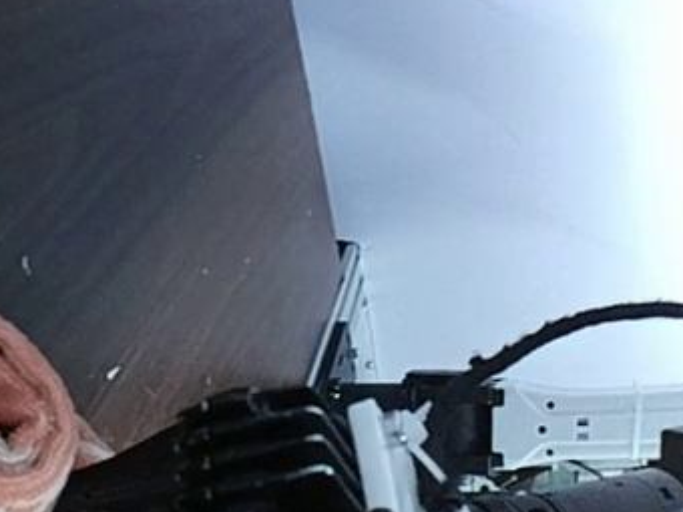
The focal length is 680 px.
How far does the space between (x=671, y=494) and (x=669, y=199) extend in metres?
0.50

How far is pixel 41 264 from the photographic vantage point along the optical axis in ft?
0.71

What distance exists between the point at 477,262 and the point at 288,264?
0.27 m

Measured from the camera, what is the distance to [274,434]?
0.10 metres

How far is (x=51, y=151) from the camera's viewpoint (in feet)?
0.73

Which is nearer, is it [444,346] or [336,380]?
[336,380]

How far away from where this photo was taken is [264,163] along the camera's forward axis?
0.45 m

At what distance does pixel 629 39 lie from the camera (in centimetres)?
55.9

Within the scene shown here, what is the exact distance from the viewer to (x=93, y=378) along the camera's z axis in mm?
246

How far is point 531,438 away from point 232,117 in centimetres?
30.2

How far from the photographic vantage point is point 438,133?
24.87 inches

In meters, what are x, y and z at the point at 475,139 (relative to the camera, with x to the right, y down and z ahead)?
(0.128, -0.109, 0.630)

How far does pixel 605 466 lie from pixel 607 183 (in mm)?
295

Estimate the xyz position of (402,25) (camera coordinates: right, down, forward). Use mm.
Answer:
(58, -207, 586)

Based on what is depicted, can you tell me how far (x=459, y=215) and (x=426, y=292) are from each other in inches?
3.78

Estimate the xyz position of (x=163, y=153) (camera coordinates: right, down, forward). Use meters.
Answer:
(-0.084, -0.048, 0.309)

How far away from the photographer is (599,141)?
0.61 meters

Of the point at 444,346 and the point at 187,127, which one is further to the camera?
the point at 444,346

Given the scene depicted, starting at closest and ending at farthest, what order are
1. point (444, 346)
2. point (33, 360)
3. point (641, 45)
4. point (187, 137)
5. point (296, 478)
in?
point (296, 478) < point (33, 360) < point (187, 137) < point (641, 45) < point (444, 346)

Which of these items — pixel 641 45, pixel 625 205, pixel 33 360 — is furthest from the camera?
pixel 625 205

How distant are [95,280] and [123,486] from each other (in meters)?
0.11

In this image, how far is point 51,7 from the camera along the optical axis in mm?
221

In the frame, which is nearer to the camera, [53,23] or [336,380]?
[53,23]
